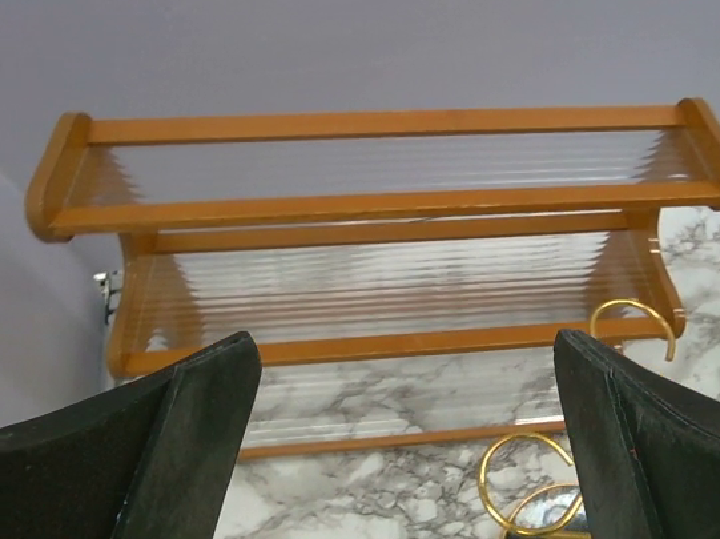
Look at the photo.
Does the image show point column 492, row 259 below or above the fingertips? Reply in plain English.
In the image, point column 492, row 259 is above the fingertips.
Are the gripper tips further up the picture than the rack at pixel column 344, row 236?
No.
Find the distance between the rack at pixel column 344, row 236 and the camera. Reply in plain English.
About 52.1 cm from the camera.
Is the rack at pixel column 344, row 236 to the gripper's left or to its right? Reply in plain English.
The answer is left.
